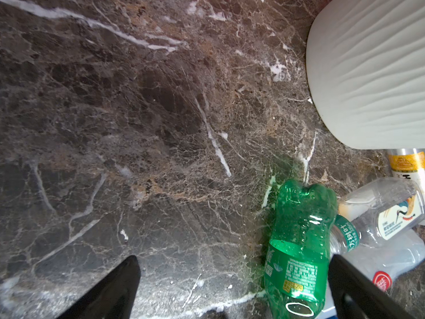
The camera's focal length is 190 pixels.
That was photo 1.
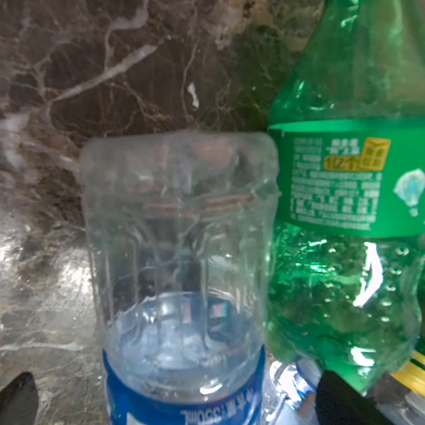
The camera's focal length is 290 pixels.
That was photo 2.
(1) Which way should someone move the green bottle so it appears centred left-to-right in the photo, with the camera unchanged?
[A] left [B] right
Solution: [A]
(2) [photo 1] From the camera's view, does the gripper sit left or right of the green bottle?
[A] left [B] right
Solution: [A]
